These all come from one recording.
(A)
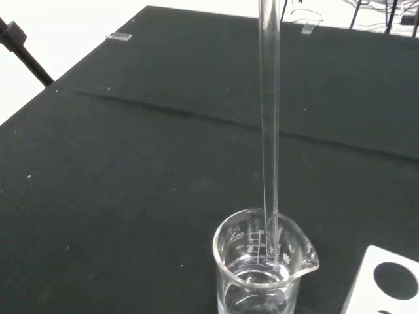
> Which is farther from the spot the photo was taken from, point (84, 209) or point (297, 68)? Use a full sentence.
Seen from the camera, of point (84, 209) and point (297, 68) the further one is point (297, 68).
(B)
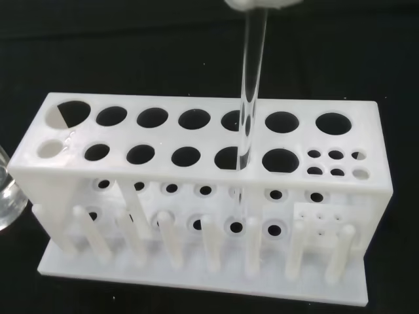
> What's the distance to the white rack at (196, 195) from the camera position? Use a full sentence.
The distance between the lens and the white rack at (196, 195) is 33 cm.
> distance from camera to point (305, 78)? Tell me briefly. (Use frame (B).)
The range from the camera to point (305, 78) is 42 cm.
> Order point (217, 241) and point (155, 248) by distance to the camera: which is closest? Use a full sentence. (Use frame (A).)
Looking at point (217, 241) and point (155, 248), what sits nearer the lens is point (217, 241).
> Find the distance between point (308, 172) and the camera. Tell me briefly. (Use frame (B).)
The camera sees point (308, 172) at a depth of 23 cm.
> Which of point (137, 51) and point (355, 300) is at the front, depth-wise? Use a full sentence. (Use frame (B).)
Of the two, point (137, 51) and point (355, 300), the one nearest the camera is point (355, 300).
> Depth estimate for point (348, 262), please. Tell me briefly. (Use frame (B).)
The photo places point (348, 262) at a depth of 28 cm.
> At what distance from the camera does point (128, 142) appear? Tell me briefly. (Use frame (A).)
The z-distance from the camera to point (128, 142) is 54 cm.
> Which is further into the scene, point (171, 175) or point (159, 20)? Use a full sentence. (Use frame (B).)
Comparing point (171, 175) with point (159, 20), the object at greater depth is point (159, 20).
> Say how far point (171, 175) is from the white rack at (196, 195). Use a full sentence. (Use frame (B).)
The Euclidean distance from point (171, 175) to the white rack at (196, 195) measures 10 cm.
